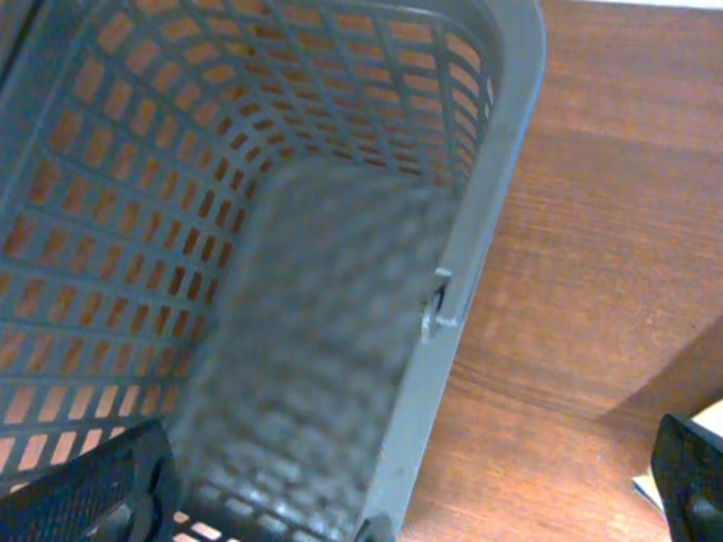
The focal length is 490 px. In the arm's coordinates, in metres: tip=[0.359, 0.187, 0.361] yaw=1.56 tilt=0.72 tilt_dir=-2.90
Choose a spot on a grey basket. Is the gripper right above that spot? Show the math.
Grey basket: at (228, 160)
Spot straight below the gripper: (499, 403)
Error right in the image ≈ -0.242 m
Error up in the image ≈ 0.219 m
Image right, in the arm's axes = (cos(yaw), sin(yaw)) = (cos(1.56), sin(1.56)) = (0.011, 1.000)
Image up, in the arm's axes = (-sin(yaw), cos(yaw)) = (-1.000, 0.011)
Move = error right * image right + error up * image up = -0.242 * (0.011, 1.000) + 0.219 * (-1.000, 0.011) = (-0.222, -0.240) m
Goal = tip + move = (0.359, 0.187) + (-0.222, -0.240) = (0.137, -0.053) m
Distance to move = sqrt((-0.222)^2 + (-0.240)^2) = 0.327 m
Lined up (within 0.02 m)? 0.327 >= 0.02, so no
